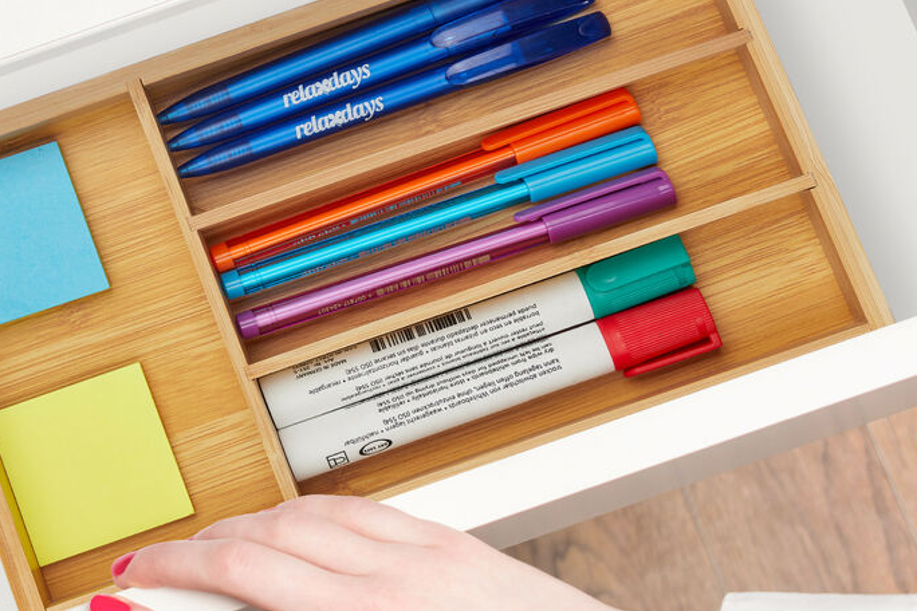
What does the orange ballpoint pen seen at column 439, row 176 measure across, in centimetres? Just the number.

0.9

What width must the gripper clear to close on the red marker cap seen at column 660, row 332, in centimetres? Just the number.

2.1

Estimate the physical length of the purple ballpoint pen seen at column 473, row 251 from the picture. (Unit: centimetres) Just the number.

14.6

How long is the orange ballpoint pen seen at column 439, row 176 in actual size, in centimetres? Just the number.

14.5

